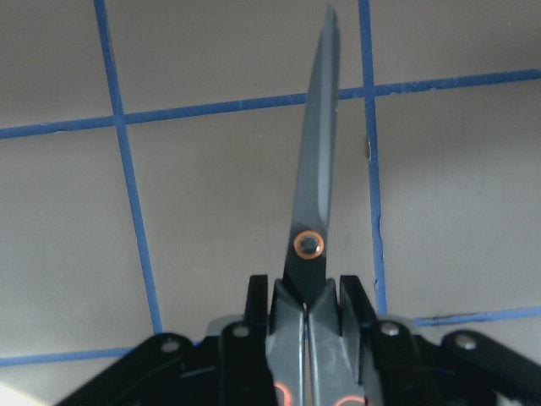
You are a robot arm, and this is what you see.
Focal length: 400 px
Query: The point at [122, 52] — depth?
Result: around 365 mm
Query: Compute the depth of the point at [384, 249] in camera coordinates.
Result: around 401 mm
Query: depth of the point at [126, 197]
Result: around 392 mm
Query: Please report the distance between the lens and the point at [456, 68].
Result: around 367 mm
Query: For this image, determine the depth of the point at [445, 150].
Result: around 381 mm
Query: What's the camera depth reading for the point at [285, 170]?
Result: around 385 mm
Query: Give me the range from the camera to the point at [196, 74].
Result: around 369 mm
